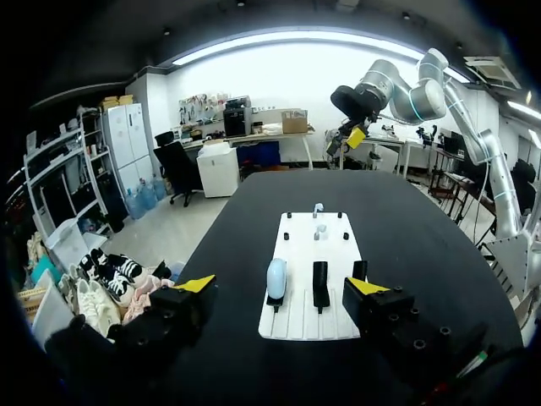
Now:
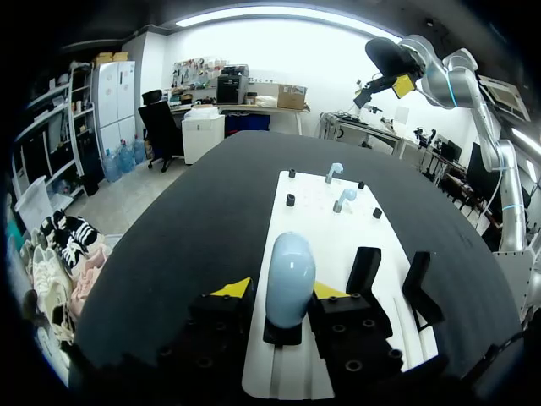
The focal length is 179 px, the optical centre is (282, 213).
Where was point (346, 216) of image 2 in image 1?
[323, 242]
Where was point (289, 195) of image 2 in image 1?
[285, 233]
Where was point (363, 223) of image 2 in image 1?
[335, 245]
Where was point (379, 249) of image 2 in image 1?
[325, 262]
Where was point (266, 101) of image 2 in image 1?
[272, 129]
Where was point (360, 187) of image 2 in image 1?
[339, 216]
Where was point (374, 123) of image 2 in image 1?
[376, 132]
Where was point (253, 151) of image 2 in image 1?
[263, 196]
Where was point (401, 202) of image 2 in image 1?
[376, 221]
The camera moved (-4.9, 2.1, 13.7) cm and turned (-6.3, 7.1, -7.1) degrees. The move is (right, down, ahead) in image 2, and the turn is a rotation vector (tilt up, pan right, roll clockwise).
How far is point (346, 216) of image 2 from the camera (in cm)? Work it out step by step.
Same point in image 1: (323, 242)
Lens distortion: small
With the camera's turn undone = (323, 242) rotated by (6.3, -7.1, 7.1) degrees = (297, 225)
Shift in x = 297 - 346 = -49 px
Pixels from centre = 297 - 282 = 15 px
Depth = (focal length · move right - pixels from centre · move ahead) / shift = (179 · (-4.9) - 15 · 13.7) / (-49) = (-877.1 - 205.5) / (-49) = -1082.6 / (-49) = 22.1 cm
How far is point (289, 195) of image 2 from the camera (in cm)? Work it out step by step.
Same point in image 1: (285, 233)
Lens distortion: small
With the camera's turn undone = (285, 233) rotated by (6.3, -7.1, 7.1) degrees = (262, 212)
Shift in x = 262 - 289 = -27 px
Pixels from centre = 262 - 282 = -20 px
Depth = (focal length · move right - pixels from centre · move ahead) / shift = (179 · (-4.9) - (-20) · 13.7) / (-27) = (-877.1 - (-274)) / (-27) = -603.1 / (-27) = 22.3 cm
